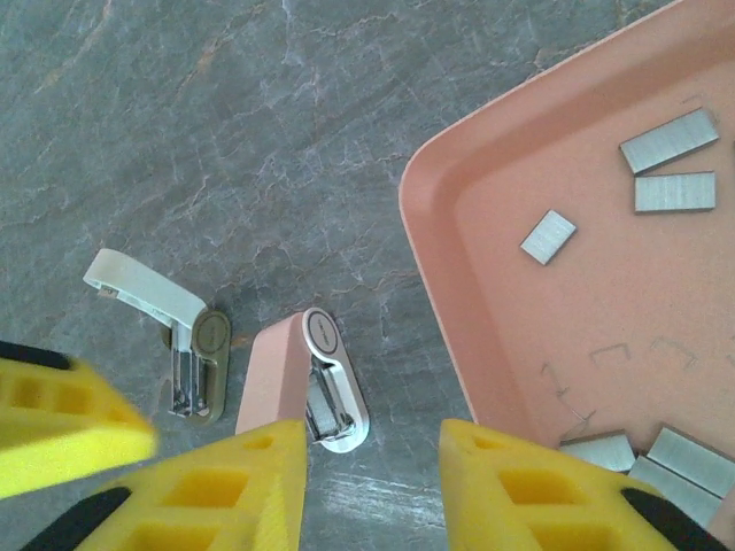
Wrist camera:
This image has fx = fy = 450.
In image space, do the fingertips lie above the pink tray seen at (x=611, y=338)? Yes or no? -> No.
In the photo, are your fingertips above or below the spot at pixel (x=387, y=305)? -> Below.
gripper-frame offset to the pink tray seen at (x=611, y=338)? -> Right: 0.087 metres, down: 0.021 metres, forward: 0.067 metres.
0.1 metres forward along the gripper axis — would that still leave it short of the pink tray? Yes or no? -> No.
